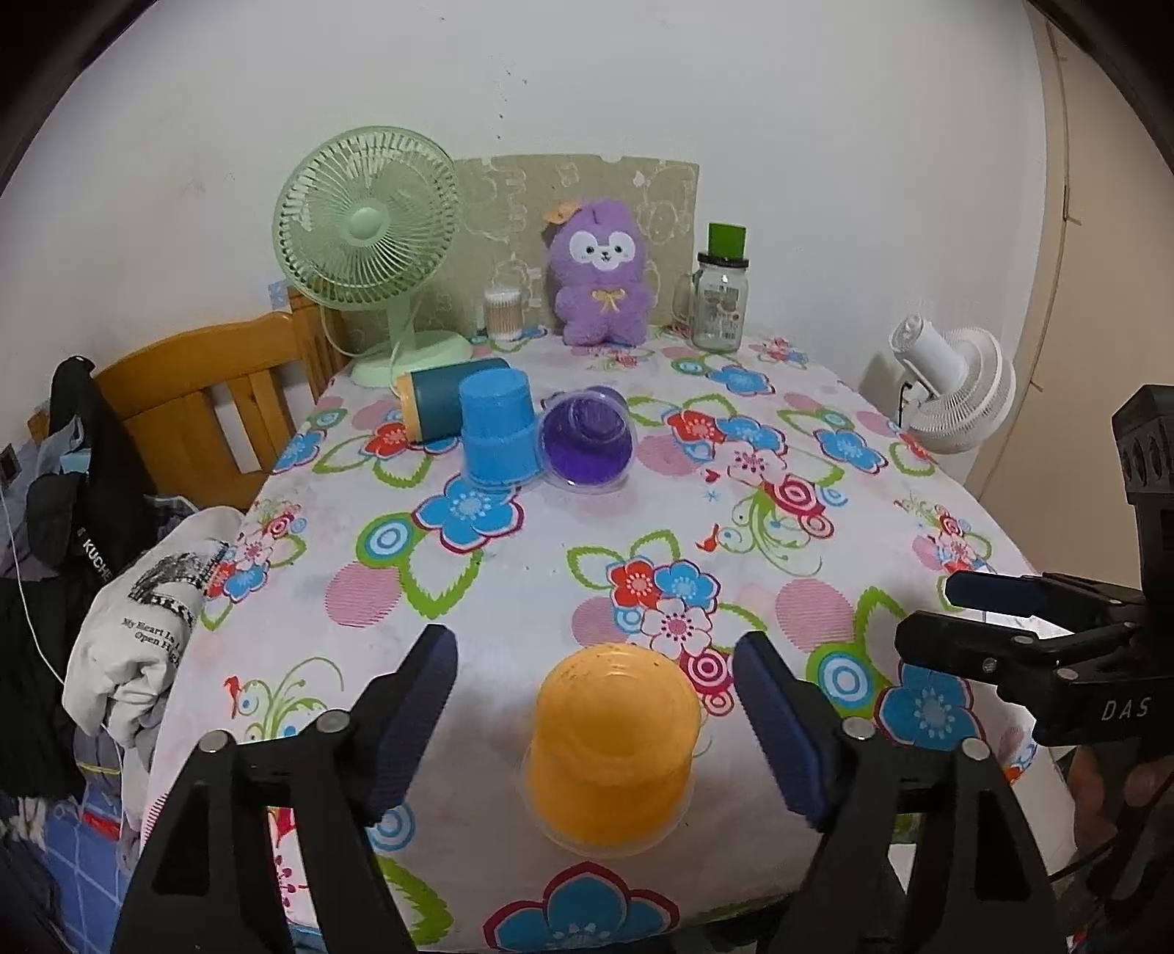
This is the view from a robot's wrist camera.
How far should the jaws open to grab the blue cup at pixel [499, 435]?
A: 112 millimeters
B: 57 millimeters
B: 57 millimeters
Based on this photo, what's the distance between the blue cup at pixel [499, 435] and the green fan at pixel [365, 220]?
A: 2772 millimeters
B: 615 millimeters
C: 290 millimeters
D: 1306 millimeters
C: 290 millimeters
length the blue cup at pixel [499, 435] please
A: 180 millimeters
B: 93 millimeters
B: 93 millimeters
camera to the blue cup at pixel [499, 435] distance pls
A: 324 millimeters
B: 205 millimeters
A: 324 millimeters
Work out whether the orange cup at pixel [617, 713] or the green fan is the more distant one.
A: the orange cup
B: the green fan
B: the green fan
